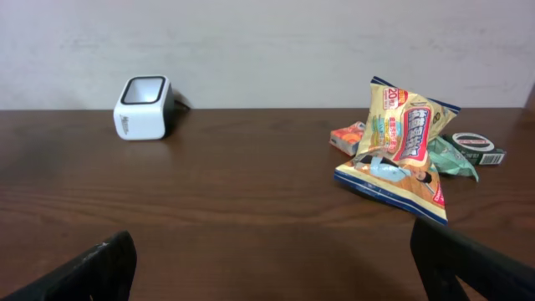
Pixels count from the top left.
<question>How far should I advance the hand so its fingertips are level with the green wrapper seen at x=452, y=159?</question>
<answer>26.2 centimetres in the pointing direction.</answer>
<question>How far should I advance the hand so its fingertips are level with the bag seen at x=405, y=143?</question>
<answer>25.4 centimetres in the pointing direction.</answer>
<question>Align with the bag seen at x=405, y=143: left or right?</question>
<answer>The bag seen at x=405, y=143? right.</answer>
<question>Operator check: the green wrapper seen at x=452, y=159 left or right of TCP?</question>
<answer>Easy: right.</answer>
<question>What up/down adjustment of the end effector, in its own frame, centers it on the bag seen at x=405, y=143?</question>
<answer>Move the gripper 6.8 centimetres down.</answer>
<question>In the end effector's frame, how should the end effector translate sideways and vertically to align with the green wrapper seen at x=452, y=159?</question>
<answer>Shift 25.7 centimetres right and 9.5 centimetres down.</answer>
